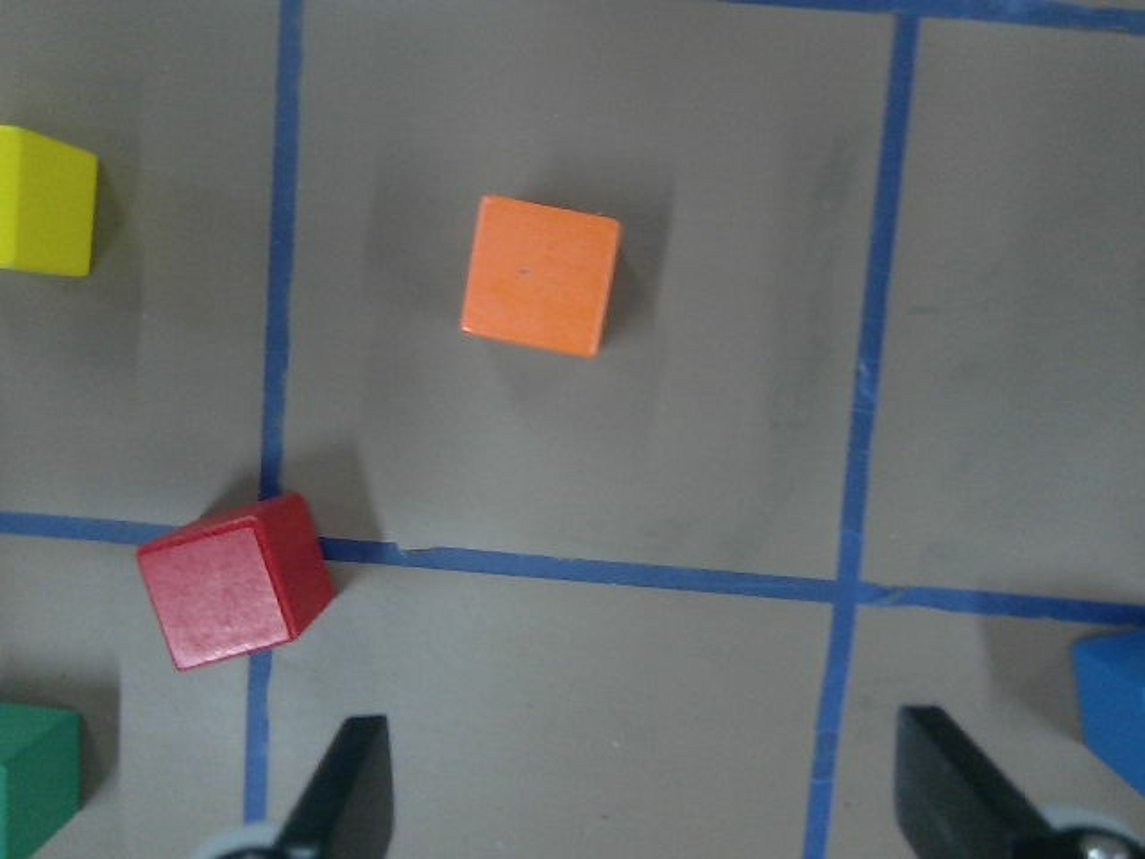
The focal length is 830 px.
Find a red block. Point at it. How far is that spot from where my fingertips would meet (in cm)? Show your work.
Where the fingertips would meet: pixel (637, 729), depth ≈ 16.0 cm
Red block: pixel (237, 582), depth ≈ 30.4 cm
Forward = object depth − fingertip depth = 30.4 − 16.0 = 14.4 cm
Right of the fingertips ≈ -13.6 cm
Down from the fingertips ≈ -0.2 cm
Total distance = √(forward² + right² + down²) = √(14.4² + (-13.6)² + (-0.2)²) = 19.8 cm
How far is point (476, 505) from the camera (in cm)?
35.0
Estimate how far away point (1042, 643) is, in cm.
35.4
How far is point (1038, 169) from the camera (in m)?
0.333
